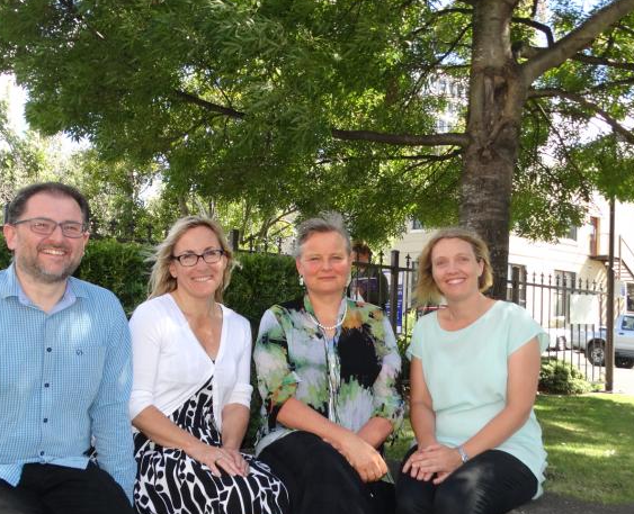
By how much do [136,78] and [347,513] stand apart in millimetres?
3886

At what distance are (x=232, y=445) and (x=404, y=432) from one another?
364 cm

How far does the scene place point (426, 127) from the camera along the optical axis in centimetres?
909

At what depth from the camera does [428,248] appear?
3738mm

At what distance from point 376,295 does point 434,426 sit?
5194 millimetres

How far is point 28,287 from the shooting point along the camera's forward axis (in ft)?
9.19

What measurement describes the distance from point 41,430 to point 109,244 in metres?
2.71

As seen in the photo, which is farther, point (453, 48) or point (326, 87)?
point (453, 48)

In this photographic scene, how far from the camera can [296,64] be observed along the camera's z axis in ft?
15.2

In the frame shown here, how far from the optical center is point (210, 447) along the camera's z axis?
3.08m

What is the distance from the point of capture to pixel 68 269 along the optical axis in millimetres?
2810

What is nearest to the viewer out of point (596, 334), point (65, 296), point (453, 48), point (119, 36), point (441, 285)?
point (65, 296)

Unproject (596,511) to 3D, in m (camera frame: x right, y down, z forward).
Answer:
(1.36, 1.24, 3.42)

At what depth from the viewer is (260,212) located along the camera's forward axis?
319 inches

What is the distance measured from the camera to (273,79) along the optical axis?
509cm

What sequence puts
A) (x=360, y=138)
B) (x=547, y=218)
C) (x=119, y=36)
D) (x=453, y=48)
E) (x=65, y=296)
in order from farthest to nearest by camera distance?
(x=547, y=218), (x=453, y=48), (x=360, y=138), (x=119, y=36), (x=65, y=296)

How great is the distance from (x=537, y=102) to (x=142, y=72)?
5.39 meters

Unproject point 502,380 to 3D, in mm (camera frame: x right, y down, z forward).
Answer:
(892, 595, 3359)

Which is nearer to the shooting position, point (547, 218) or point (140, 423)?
point (140, 423)

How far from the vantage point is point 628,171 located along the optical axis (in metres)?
8.48

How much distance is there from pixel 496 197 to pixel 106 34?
3.50 m

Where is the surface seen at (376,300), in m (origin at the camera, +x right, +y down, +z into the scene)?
(0.75, 0.55, 8.76)

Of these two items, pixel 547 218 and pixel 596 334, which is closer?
pixel 547 218
